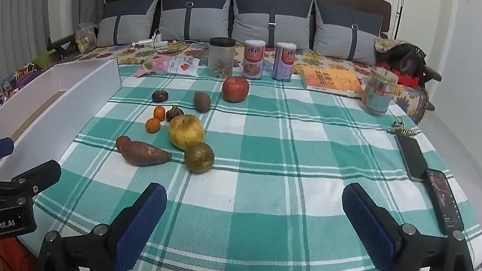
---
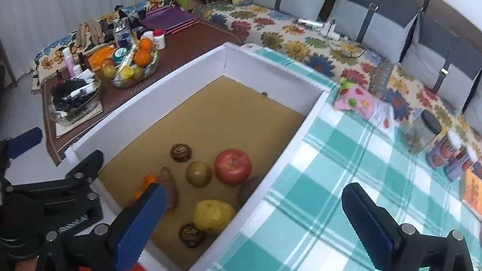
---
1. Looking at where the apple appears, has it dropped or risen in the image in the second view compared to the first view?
dropped
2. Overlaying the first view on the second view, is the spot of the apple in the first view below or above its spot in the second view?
above
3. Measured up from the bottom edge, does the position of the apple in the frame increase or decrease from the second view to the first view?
increase
